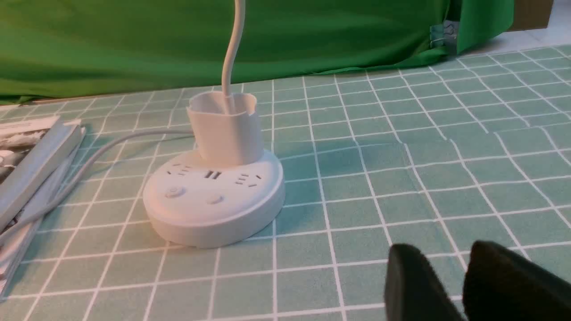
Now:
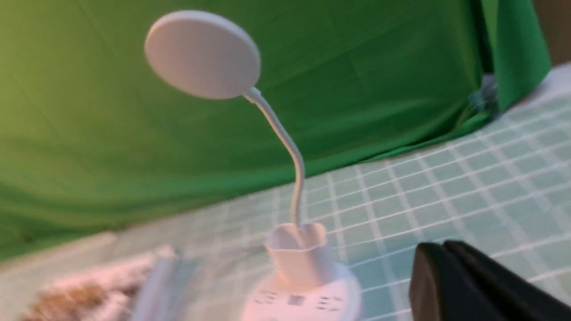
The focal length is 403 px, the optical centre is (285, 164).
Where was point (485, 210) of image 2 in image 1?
[425, 129]
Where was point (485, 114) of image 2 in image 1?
[442, 51]
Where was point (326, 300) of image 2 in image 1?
[245, 177]
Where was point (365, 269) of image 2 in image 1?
[292, 164]
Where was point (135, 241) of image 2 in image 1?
[39, 112]
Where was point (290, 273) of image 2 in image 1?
[210, 146]
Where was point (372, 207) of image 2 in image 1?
[311, 114]
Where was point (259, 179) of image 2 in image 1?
[196, 72]
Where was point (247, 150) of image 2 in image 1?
[189, 35]
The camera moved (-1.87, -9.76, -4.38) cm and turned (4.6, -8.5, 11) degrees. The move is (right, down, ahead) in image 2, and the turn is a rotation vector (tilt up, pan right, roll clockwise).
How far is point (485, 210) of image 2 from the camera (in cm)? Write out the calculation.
In image 1: (425, 129)
Lens distortion: small
With the camera's turn undone = (425, 129) rotated by (-4.6, 8.5, -11) degrees = (488, 127)
Parallax in y = 127 - 210 = -83 px
Pixels from centre = 127 - 164 = -37 px
Depth = (focal length * move down - pixels from centre * move ahead) / parallax = (403 * (-9.76) - (-37) * (-4.38)) / (-83) = (-3933.28 - 162.06) / (-83) = -4095.34 / (-83) = 49.3 cm
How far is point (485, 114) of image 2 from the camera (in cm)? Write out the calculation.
In image 1: (442, 51)
Lens distortion: small
With the camera's turn undone = (442, 51) rotated by (-4.6, 8.5, -11) degrees = (487, 44)
Parallax in y = 44 - 114 = -70 px
Pixels from centre = 44 - 164 = -120 px
Depth = (focal length * move down - pixels from centre * move ahead) / parallax = (403 * (-9.76) - (-120) * (-4.38)) / (-70) = (-3933.28 - 525.6) / (-70) = -4458.88 / (-70) = 63.7 cm
